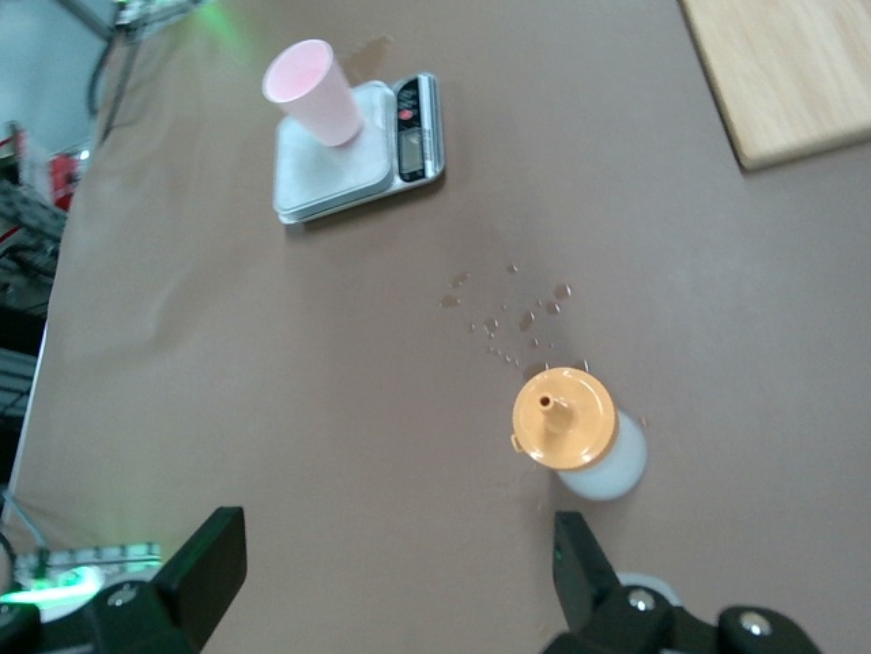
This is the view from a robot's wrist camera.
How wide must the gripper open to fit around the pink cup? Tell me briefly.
Best guess: 2.7 inches.
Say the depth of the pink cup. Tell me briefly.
It's about 20.3 inches away.
